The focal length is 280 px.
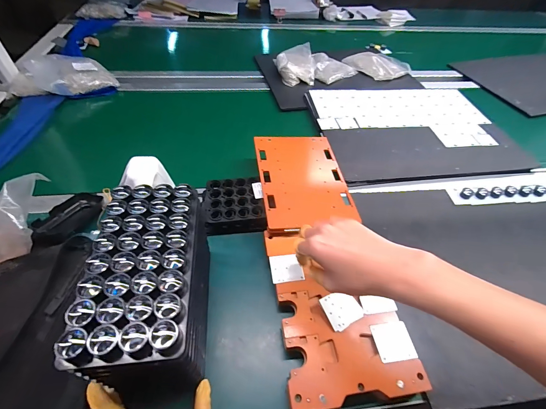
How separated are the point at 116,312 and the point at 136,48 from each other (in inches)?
53.64

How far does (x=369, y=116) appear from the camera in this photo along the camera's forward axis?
0.734 m

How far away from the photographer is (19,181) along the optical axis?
388mm

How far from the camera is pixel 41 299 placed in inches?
14.41

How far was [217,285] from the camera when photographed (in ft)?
1.437

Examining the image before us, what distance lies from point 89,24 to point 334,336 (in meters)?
1.360

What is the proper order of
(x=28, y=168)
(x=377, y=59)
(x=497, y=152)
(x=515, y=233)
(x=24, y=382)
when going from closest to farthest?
(x=24, y=382) < (x=515, y=233) < (x=497, y=152) < (x=28, y=168) < (x=377, y=59)

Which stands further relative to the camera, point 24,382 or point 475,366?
point 475,366

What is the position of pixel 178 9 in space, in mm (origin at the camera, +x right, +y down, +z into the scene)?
(-396, -813, 1164)

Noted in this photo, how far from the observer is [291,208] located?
47.2cm

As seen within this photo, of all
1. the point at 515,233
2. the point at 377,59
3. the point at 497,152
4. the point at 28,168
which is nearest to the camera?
the point at 515,233

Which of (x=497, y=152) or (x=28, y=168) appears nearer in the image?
(x=497, y=152)

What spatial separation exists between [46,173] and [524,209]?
4.190 feet

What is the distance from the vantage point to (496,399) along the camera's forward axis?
1.158 ft

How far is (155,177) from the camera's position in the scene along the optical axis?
42.5cm

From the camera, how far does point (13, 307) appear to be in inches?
14.07

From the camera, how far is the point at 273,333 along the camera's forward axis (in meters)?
0.402

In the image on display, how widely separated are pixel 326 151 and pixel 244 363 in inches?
16.08

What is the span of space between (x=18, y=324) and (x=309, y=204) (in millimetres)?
431

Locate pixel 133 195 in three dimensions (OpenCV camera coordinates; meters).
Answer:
(-0.163, -0.010, 0.325)

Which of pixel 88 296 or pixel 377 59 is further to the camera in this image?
pixel 377 59

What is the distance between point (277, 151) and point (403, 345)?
1.274ft

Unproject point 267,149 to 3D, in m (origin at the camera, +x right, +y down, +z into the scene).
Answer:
(-0.012, -0.110, 0.561)
